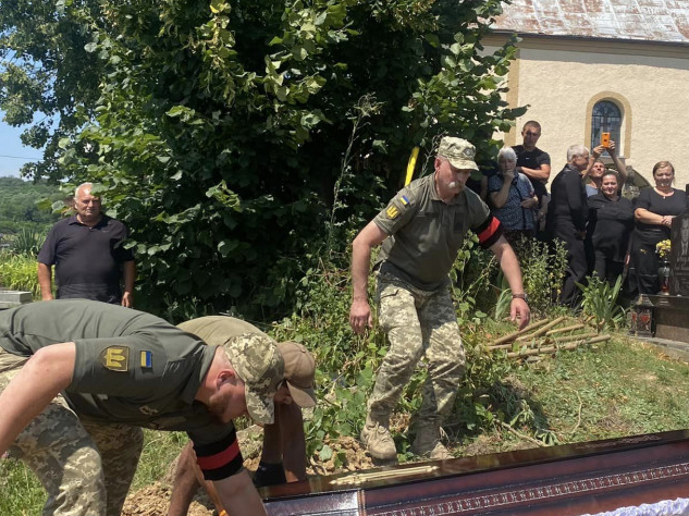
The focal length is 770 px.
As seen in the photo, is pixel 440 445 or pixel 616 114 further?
pixel 616 114

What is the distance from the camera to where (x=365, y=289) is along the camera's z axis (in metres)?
4.65

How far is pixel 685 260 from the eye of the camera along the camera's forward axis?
769 centimetres

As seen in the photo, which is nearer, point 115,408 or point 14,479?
point 115,408

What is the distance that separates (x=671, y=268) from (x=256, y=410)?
6196 millimetres

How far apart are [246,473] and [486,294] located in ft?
16.0

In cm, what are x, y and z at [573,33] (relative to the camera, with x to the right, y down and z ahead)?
(652, -641, 2143)

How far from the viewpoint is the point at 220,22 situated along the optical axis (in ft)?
21.0

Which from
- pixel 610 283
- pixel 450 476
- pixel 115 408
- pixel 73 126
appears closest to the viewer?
pixel 115 408

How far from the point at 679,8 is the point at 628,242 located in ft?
57.7

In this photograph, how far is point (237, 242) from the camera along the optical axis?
23.3 feet

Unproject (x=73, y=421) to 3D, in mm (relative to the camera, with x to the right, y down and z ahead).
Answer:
(-1013, 612, 3014)

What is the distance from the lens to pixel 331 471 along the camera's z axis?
4802mm

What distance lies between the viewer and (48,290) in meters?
6.46

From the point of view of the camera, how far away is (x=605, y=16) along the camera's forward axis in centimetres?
2215

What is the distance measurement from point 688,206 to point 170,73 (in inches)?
214

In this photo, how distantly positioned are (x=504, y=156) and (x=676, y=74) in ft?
53.4

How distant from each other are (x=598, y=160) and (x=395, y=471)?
755cm

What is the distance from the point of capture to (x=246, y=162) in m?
7.12

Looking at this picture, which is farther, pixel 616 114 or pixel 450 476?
pixel 616 114

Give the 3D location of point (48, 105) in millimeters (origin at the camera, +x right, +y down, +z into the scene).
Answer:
(-8075, -4205, 21594)

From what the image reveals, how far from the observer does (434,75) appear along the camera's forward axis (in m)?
7.25

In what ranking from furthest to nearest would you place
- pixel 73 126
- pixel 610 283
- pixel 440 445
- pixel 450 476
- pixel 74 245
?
pixel 73 126 > pixel 610 283 > pixel 74 245 > pixel 440 445 > pixel 450 476
